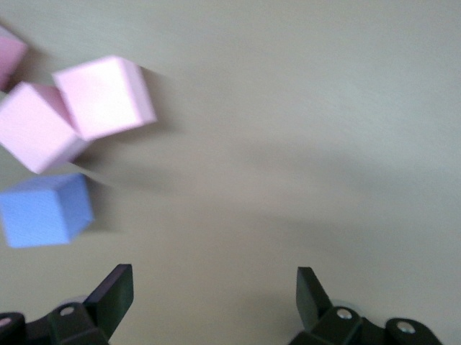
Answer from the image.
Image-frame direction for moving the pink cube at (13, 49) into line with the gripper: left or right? right
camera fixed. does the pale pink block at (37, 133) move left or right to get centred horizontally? right
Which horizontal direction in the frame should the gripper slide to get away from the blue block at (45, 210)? right
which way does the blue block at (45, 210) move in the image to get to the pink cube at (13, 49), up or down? up
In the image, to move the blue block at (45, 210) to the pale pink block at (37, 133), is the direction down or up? up
